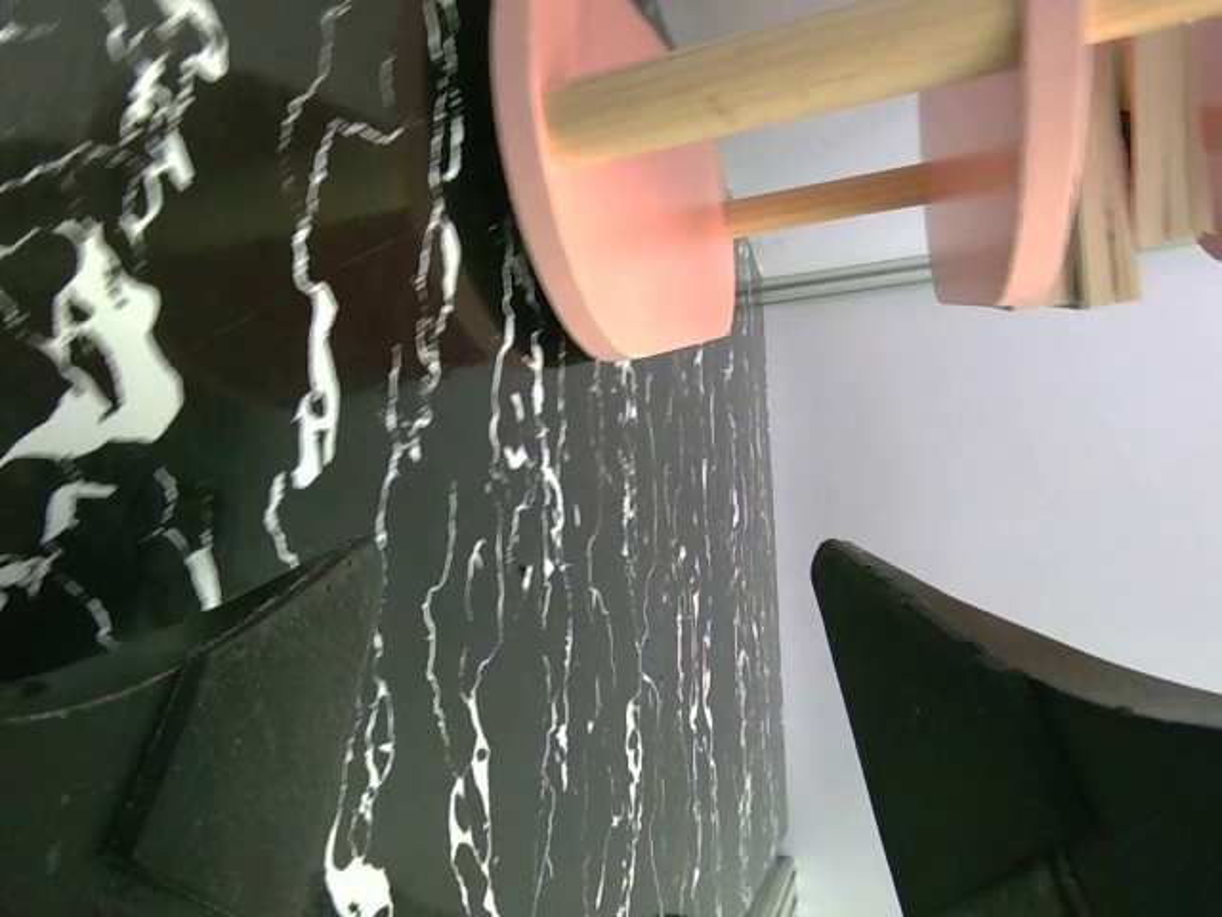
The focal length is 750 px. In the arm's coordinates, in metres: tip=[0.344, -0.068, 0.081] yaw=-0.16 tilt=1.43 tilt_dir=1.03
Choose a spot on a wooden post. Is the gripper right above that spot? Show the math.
Wooden post: at (802, 62)
Where the gripper would land: (296, 577)
Gap right in the image ≈ 0.050 m
Gap up in the image ≈ 0.161 m
Image right, in the arm's axes = (cos(yaw), sin(yaw)) = (cos(-0.16), sin(-0.16)) = (0.987, -0.159)
Image up, in the arm's axes = (-sin(yaw), cos(yaw)) = (0.159, 0.987)
Move = gap right × image right + gap up × image up = 0.050 × (0.987, -0.159) + 0.161 × (0.159, 0.987) = (0.075, 0.151) m
Target = tip + move = (0.344, -0.068) + (0.075, 0.151) = (0.419, 0.083) m
Length of the move = √(0.075² + 0.151²) = 0.169 m
Lined up (within 0.02 m)? 0.169 ≥ 0.02, so no
